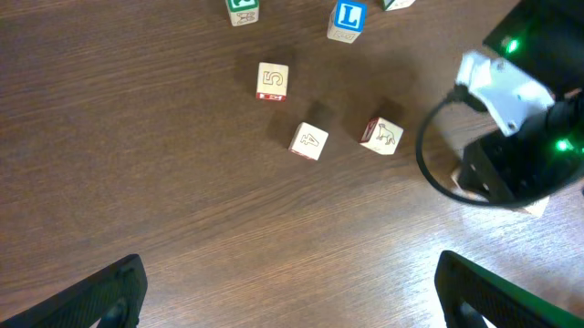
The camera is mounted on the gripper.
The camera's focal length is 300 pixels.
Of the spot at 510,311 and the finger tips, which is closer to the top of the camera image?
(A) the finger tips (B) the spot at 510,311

(A)

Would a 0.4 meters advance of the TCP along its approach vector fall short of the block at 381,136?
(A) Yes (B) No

(B)

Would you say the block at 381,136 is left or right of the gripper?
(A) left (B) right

(B)

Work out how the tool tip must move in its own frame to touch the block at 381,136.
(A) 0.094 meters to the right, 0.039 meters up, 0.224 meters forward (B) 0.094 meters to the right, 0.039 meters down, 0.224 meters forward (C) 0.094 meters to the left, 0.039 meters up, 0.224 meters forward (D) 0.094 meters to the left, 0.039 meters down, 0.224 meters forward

(B)

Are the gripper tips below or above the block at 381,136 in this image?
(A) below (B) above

(A)

